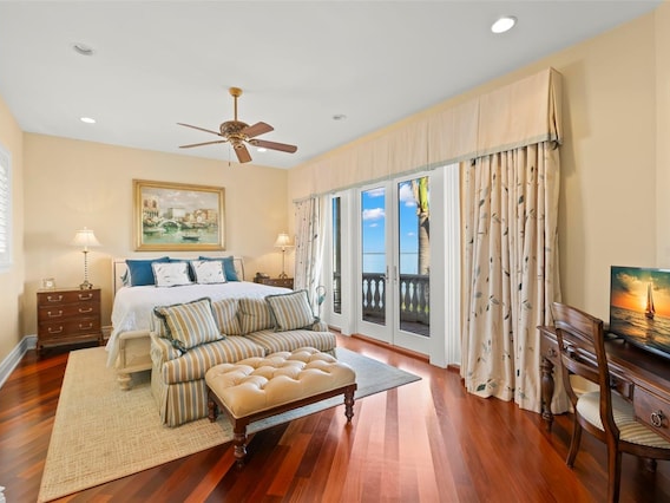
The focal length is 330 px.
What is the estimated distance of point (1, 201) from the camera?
3.54 meters

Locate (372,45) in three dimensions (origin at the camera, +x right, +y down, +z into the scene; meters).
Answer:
(0.28, -1.57, 2.54)

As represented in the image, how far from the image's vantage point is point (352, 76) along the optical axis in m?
2.99

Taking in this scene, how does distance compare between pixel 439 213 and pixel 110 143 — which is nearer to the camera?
pixel 439 213

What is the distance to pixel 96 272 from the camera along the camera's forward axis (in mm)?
4774

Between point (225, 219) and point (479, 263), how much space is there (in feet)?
14.1

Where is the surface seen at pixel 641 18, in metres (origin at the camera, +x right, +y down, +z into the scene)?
(2.07, -1.57, 2.27)

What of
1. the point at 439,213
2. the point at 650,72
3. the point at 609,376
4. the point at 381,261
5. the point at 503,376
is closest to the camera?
the point at 609,376

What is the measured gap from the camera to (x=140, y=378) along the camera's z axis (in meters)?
3.29

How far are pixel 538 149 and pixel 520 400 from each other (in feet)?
6.66

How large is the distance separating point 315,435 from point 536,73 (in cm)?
329

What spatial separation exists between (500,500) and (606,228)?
1.98 metres

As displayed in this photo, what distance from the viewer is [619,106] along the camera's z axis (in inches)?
93.6

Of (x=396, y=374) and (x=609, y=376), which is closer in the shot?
(x=609, y=376)

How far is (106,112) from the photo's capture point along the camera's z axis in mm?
3705

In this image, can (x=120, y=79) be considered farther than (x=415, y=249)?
No

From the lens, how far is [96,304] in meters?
4.33

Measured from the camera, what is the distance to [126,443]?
217 cm

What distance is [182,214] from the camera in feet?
17.5

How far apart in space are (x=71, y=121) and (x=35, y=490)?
153 inches

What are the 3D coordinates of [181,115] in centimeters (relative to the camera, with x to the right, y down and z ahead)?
(-176, -156, 377)

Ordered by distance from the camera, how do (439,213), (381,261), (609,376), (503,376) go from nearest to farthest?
(609,376), (503,376), (439,213), (381,261)

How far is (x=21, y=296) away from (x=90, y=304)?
0.85 meters
